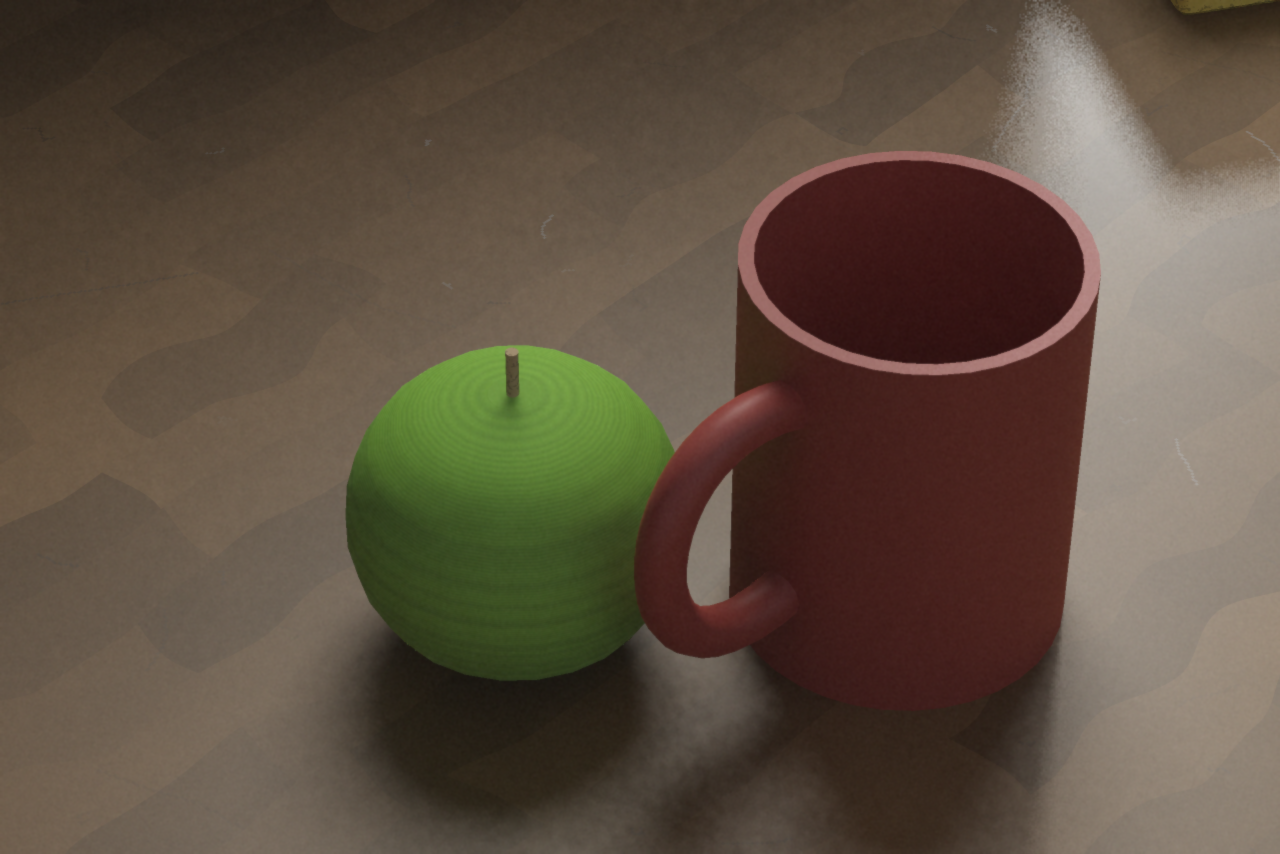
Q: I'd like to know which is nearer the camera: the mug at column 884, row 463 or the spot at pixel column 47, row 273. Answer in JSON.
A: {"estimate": "mug at column 884, row 463"}
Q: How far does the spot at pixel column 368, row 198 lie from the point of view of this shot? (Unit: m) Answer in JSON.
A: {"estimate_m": 0.821}
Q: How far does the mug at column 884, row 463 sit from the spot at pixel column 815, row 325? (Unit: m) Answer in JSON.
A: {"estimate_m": 0.061}
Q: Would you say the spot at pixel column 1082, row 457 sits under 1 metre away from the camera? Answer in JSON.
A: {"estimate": true}
